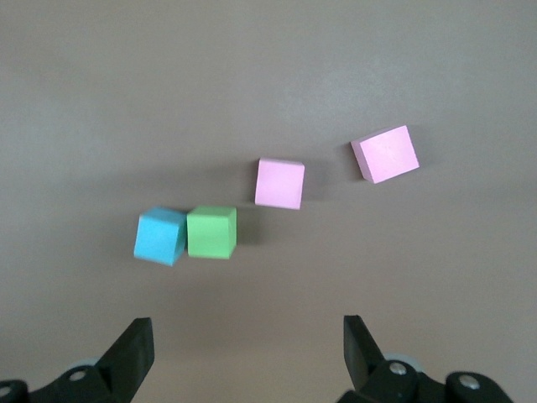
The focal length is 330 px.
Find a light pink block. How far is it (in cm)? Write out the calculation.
Pixel: (384, 154)
Endpoints: (378, 133), (392, 176)
Apparent span = √((392 - 378)² + (176 - 133)²) = 45 px
True span ≈ 6.0 cm
Depth = focal length × true span / apparent span = 330 × 6.0 / 45 = 44.0 cm
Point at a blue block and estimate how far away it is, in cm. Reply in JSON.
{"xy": [161, 237], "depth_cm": 46.1}
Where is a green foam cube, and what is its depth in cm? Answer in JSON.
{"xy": [211, 224], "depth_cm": 45.0}
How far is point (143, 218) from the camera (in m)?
0.457
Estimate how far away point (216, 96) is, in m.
0.475
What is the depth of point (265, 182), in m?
0.440
